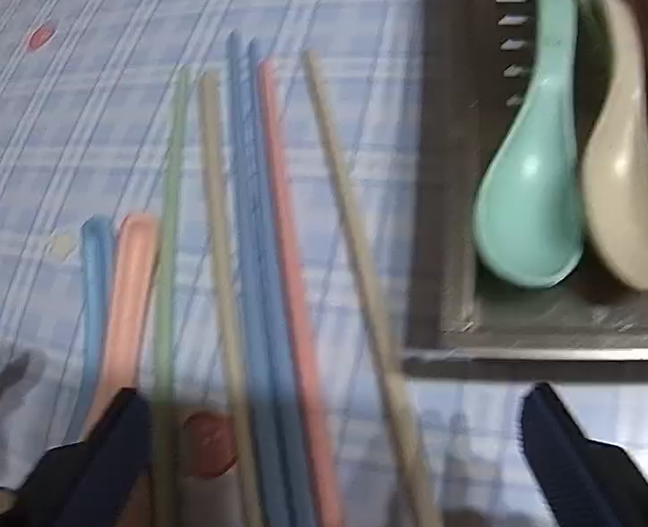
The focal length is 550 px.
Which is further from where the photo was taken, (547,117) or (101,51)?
(101,51)

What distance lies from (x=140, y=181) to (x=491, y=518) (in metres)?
0.20

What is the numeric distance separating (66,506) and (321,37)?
22.5cm

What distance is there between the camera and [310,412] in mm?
173

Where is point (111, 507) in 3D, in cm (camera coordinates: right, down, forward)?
(-3.9, 4.5, 8.9)

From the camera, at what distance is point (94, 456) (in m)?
0.09

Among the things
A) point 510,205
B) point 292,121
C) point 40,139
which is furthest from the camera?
point 40,139

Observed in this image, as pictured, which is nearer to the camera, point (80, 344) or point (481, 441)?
point (481, 441)

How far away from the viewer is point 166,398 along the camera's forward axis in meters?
0.19

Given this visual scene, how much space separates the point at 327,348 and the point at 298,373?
1.3 centimetres

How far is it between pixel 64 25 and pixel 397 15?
221mm

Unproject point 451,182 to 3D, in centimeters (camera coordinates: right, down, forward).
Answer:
(3.6, -2.3, 15.1)

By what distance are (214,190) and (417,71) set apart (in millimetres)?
99

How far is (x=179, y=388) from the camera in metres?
0.19

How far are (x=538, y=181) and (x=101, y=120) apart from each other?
0.21m

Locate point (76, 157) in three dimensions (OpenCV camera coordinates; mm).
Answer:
(-125, -53, 252)

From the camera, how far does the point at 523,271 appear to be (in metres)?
0.16

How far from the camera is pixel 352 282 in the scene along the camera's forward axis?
0.627 feet

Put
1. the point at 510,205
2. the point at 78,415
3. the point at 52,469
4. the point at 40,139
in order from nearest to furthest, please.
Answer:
the point at 52,469 < the point at 510,205 < the point at 78,415 < the point at 40,139

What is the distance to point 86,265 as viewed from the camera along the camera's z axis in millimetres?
219

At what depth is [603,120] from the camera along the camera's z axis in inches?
6.70

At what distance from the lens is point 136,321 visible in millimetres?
199

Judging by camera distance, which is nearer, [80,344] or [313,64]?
[80,344]
